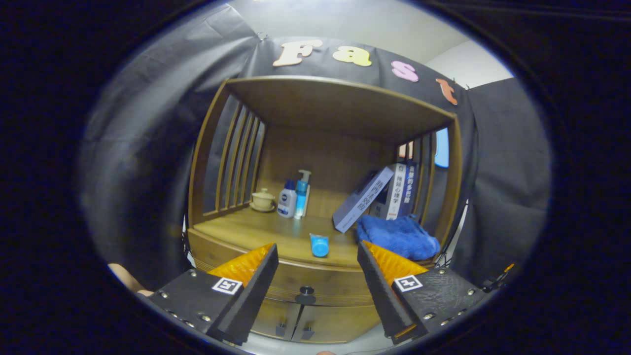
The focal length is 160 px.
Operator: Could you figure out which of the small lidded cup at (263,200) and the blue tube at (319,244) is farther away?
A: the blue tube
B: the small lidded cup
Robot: B
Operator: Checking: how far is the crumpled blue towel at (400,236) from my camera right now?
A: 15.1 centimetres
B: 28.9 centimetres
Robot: B
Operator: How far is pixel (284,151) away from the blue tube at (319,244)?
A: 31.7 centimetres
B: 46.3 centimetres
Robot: B
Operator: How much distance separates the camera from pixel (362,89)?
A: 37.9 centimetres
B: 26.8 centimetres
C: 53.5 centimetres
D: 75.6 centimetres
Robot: B
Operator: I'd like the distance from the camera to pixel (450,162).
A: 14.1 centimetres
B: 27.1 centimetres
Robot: B
